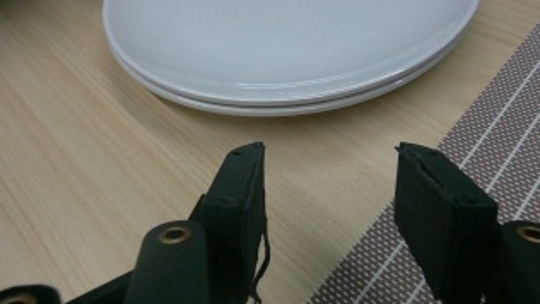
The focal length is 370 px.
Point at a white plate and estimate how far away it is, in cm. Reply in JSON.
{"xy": [252, 23], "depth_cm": 21.0}
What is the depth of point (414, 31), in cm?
18.3
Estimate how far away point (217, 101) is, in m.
0.154
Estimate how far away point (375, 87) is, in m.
0.156
